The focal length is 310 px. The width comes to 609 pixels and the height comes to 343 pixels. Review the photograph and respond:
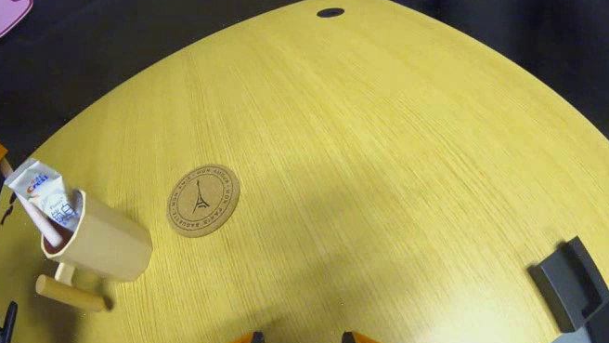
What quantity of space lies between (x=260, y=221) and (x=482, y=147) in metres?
0.24

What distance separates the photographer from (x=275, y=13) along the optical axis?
24.20 inches

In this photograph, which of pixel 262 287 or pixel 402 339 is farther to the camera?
pixel 262 287

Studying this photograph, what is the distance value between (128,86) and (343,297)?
663 mm

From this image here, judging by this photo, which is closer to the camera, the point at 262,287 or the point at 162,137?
the point at 262,287

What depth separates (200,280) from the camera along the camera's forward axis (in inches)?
10.26

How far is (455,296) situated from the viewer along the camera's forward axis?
7.70 inches

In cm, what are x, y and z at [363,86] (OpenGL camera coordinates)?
(7.7, 12.7, -37.1)

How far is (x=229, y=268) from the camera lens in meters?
0.26

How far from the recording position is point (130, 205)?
345mm

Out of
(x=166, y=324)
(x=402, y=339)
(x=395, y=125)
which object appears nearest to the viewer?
(x=402, y=339)

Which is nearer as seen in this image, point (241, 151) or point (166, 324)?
point (166, 324)

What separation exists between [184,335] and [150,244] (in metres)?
0.12

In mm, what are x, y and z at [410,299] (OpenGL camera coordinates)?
(86, -112, -205)

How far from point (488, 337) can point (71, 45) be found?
0.81 meters

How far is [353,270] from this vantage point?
0.765ft

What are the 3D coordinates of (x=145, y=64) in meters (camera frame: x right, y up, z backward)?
(-0.356, 0.292, -0.576)

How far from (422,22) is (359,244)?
0.47 metres

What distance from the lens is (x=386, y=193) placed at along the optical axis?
270 millimetres

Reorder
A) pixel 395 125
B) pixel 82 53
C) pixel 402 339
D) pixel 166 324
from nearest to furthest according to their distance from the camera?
pixel 402 339 < pixel 166 324 < pixel 395 125 < pixel 82 53

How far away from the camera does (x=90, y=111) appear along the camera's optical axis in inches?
22.64

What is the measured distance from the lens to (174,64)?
1.849ft

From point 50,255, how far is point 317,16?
0.64m
